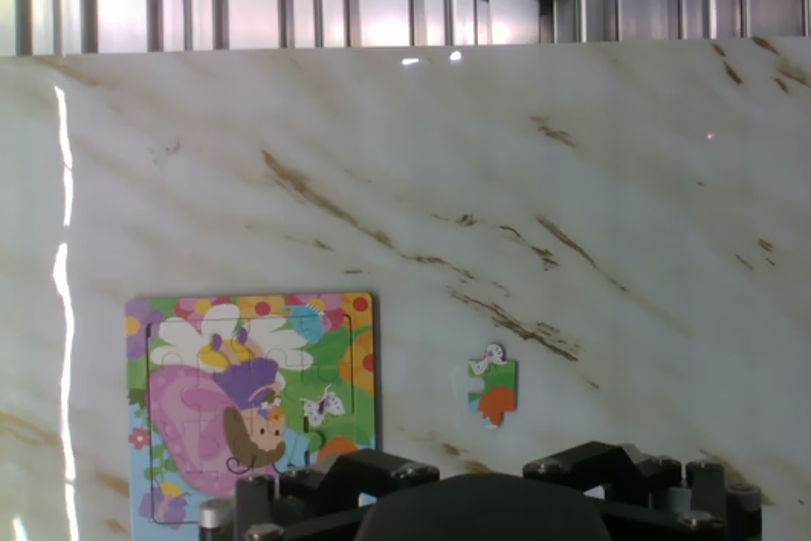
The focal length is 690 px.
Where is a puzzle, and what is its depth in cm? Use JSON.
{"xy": [249, 366], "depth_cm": 41.5}
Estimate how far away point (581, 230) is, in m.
0.42
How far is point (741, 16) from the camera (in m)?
0.43
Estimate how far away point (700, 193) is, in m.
0.43
